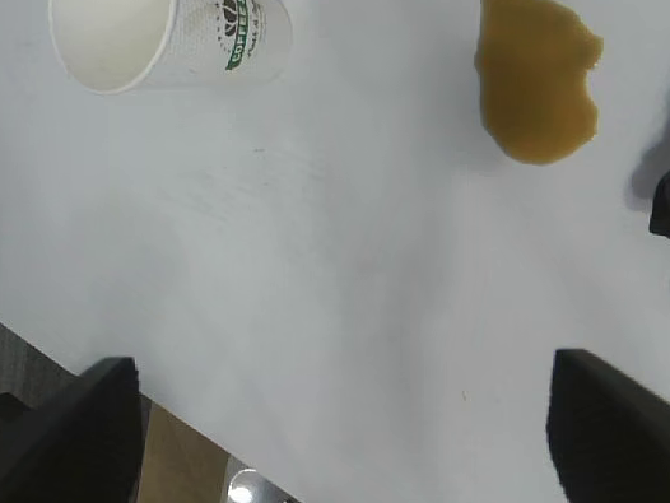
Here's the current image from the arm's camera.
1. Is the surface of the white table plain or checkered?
Plain
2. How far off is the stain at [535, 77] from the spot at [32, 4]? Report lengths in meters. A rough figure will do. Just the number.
0.39
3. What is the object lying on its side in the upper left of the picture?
A white coffee cup
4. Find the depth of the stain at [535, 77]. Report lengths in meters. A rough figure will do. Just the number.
0.32
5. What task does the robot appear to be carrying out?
The robot appears to be cleaning up a spill on a table.
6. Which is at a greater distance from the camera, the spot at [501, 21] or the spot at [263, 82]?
spot at [263, 82]
